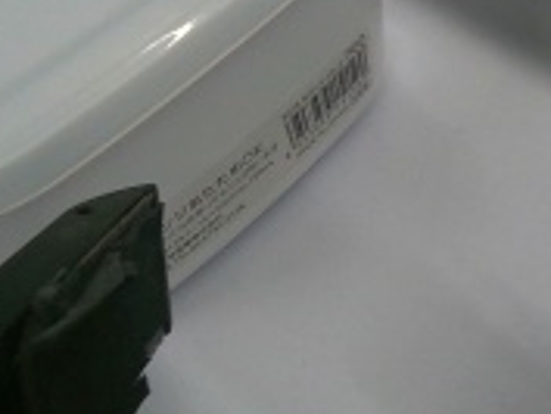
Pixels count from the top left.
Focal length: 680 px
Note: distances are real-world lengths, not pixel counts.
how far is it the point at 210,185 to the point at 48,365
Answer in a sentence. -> The segment joining the point at 210,185 and the point at 48,365 has a length of 7.2 centimeters.
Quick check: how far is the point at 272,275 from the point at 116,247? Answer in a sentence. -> Measured in 3D, the distance from the point at 272,275 to the point at 116,247 is 7.2 centimeters.
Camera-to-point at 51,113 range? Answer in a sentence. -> The depth of the point at 51,113 is 10.4 centimeters.
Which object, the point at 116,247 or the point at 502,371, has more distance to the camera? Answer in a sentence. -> When the point at 116,247 and the point at 502,371 are compared by camera distance, the farther is the point at 502,371.
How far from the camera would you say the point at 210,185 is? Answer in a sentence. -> The camera is separated from the point at 210,185 by 13.9 centimeters.
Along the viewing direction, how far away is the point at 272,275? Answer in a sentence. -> Relative to the camera, the point at 272,275 sits at a depth of 15.3 centimeters.
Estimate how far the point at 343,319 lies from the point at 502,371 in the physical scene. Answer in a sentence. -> A string stretched from the point at 502,371 to the point at 343,319 would measure 3.4 centimeters.
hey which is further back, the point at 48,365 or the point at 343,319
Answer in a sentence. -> Comparing the point at 48,365 with the point at 343,319, the object at greater depth is the point at 343,319.
